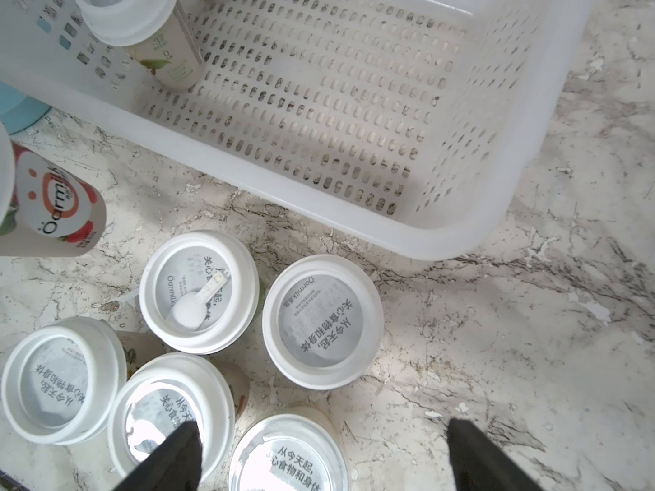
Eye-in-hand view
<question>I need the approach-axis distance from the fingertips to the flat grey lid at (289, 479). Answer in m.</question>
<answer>approximately 0.043 m</answer>
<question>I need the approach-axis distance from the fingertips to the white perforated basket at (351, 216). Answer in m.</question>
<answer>approximately 0.080 m</answer>
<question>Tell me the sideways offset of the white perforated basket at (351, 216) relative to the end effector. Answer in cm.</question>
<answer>right 1.5 cm</answer>
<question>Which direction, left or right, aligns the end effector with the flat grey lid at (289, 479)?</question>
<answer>left</answer>
